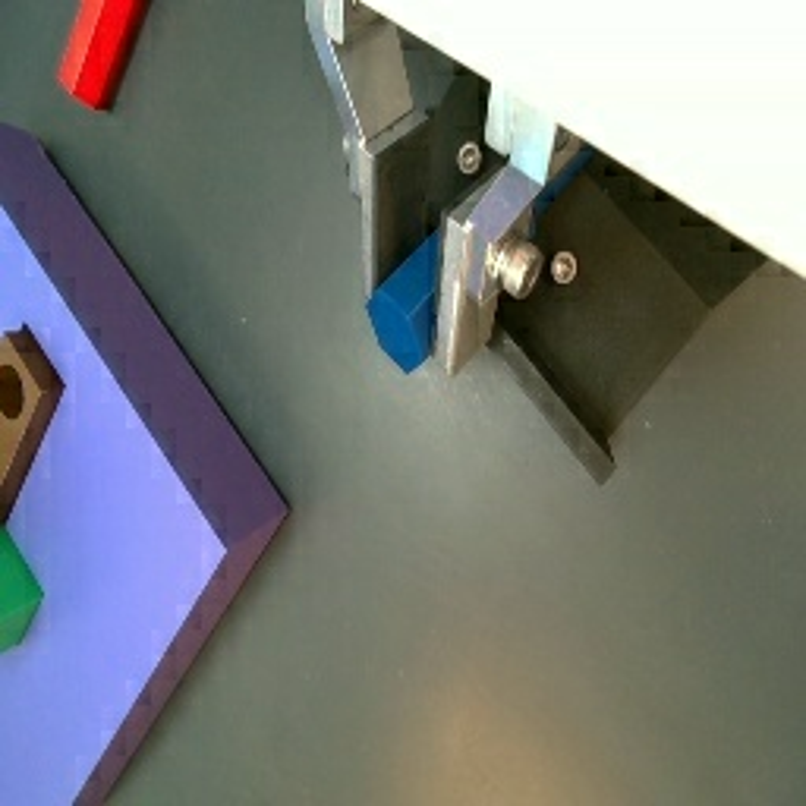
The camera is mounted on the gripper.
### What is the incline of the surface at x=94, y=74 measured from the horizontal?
~72°

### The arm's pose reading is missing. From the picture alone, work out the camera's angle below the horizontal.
~71°

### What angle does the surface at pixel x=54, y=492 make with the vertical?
~90°

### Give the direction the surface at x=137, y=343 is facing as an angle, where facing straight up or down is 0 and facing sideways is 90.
~90°

